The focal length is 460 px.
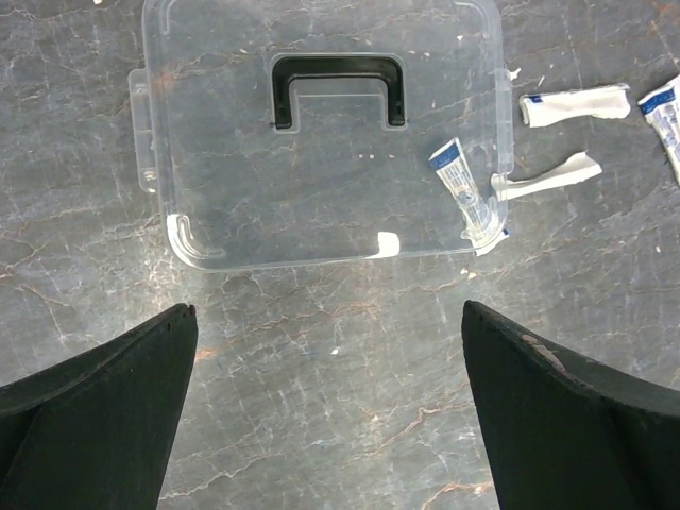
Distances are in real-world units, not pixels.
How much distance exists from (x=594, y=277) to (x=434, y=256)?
135 millimetres

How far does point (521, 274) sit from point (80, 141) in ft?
0.998

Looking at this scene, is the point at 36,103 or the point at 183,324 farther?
the point at 36,103

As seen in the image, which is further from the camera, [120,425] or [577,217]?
[577,217]

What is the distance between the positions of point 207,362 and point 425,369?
0.151 metres

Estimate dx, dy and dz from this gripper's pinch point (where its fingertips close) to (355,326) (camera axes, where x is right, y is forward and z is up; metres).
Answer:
(0.014, 0.164, -0.030)

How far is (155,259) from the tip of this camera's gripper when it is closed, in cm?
17.0

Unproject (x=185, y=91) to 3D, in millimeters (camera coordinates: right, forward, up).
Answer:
(-93, 273, 98)

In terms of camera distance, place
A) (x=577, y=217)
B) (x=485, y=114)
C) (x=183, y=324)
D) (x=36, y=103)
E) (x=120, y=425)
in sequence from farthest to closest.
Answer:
(x=577, y=217) > (x=485, y=114) > (x=36, y=103) > (x=183, y=324) > (x=120, y=425)

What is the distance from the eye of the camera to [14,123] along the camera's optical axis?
0.255 m

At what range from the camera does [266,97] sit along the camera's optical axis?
0.284 meters

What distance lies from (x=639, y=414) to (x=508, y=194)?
0.895 feet

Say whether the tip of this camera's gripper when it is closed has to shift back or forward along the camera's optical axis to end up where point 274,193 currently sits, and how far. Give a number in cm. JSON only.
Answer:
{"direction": "forward", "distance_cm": 14.2}

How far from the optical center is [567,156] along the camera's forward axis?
0.337 metres

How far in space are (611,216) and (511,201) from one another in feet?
0.284

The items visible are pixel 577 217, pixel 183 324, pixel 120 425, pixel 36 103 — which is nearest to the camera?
pixel 120 425

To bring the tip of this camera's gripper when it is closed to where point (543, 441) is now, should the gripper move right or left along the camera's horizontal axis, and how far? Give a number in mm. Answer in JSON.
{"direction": "right", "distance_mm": 45}

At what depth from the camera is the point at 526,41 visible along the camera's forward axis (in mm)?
319

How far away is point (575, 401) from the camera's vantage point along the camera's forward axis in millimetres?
80

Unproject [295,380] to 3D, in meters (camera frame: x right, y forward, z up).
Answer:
(-0.030, 0.308, -0.084)

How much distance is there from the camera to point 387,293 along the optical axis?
0.316 meters

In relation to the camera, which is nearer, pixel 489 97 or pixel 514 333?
pixel 514 333

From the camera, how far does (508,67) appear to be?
31.8 cm

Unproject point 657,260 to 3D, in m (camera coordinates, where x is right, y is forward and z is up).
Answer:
(0.251, 0.364, -0.005)

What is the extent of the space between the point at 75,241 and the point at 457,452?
298 mm

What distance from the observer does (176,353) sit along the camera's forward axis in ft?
0.422

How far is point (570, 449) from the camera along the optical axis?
82 millimetres
